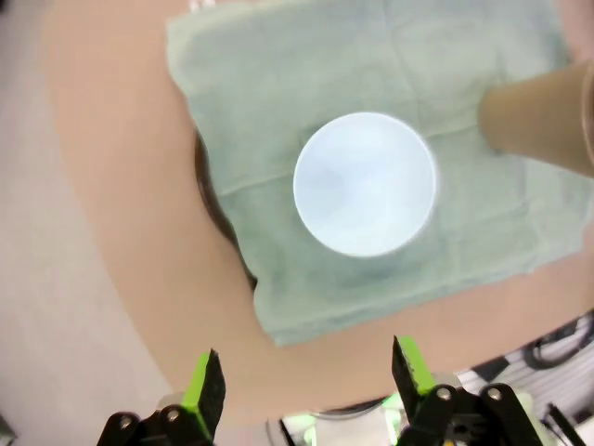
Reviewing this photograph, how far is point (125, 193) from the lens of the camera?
0.313 m

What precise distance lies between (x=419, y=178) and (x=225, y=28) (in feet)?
0.707

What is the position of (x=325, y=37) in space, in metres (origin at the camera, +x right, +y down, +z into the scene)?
(0.029, -0.171, 0.266)

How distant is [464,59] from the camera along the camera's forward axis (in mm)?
275

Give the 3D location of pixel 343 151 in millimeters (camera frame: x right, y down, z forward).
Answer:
(42, -65, 274)

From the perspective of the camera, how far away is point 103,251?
33.1 cm

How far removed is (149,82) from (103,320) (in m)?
0.799

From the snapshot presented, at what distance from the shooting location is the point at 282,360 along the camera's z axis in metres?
0.385

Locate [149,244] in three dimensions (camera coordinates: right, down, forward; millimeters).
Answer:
(-150, 15, 331)

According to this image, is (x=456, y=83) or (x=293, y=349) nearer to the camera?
(x=456, y=83)

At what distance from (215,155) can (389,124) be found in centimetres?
15.8

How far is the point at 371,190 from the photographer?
28.2 centimetres

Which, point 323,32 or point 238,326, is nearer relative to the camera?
point 323,32

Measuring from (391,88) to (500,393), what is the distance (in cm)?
27.6

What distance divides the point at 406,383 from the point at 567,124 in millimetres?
191

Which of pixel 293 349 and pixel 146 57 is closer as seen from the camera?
pixel 146 57

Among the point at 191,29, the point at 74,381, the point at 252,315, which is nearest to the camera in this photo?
the point at 191,29

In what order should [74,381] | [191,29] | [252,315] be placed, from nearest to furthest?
[191,29], [252,315], [74,381]

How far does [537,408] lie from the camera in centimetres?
67.6

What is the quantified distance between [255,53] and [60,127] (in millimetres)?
219

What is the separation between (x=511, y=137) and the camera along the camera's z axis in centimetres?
24.4

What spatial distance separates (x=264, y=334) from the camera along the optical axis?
0.371 metres

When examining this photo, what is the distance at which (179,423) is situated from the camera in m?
0.091
